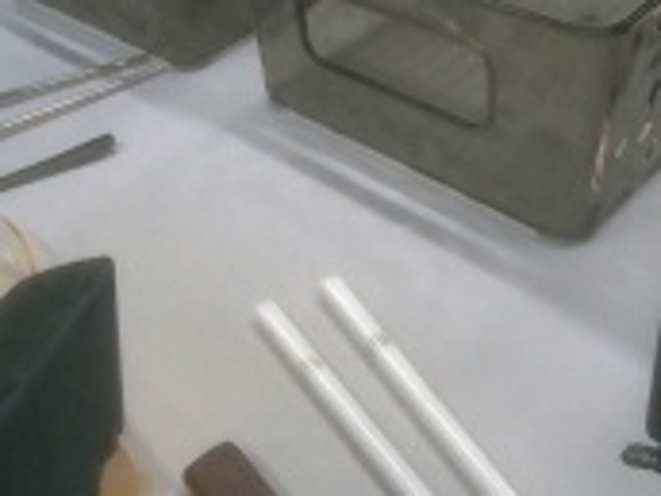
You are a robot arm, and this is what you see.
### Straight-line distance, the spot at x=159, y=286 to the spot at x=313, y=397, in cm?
7.1

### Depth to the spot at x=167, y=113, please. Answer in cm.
35.1

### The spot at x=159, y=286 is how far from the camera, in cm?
27.4

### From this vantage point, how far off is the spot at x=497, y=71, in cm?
24.7

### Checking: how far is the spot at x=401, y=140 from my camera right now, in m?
0.300

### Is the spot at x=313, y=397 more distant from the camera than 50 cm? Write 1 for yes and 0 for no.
0

